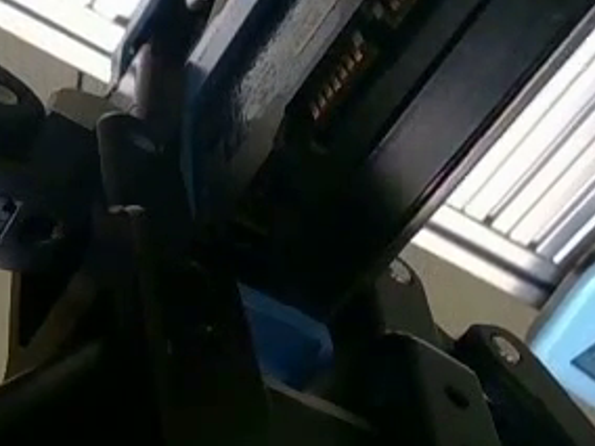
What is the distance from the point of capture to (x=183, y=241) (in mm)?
101

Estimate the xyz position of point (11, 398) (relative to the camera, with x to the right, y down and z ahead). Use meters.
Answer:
(-0.027, 0.017, 0.076)

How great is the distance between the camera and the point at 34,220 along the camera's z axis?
0.11 metres

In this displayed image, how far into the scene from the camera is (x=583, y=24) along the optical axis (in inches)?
3.99

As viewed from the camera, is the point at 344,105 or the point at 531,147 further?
the point at 531,147

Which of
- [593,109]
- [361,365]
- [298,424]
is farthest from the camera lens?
[593,109]

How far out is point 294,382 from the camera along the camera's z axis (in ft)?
0.39

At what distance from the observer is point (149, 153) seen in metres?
0.12

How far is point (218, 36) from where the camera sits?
14.4 centimetres

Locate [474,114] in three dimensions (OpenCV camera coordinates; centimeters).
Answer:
(2.2, -1.4, 10.7)

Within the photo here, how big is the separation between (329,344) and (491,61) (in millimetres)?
45

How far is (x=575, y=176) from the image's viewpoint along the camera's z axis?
563 mm

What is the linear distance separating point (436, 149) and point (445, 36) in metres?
0.01

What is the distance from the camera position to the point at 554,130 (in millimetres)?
542

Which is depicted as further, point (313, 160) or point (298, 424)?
point (313, 160)

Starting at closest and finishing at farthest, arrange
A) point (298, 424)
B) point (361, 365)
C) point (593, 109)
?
point (298, 424)
point (361, 365)
point (593, 109)

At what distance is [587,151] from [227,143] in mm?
471

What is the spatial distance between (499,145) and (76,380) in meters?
0.49

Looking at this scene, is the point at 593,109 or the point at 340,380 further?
the point at 593,109

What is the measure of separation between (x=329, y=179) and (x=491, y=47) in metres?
0.03

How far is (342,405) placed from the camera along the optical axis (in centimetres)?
11.2

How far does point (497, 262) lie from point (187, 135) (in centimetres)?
48.9

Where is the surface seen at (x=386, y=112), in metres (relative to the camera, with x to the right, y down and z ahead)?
(0.011, -0.015, 0.110)
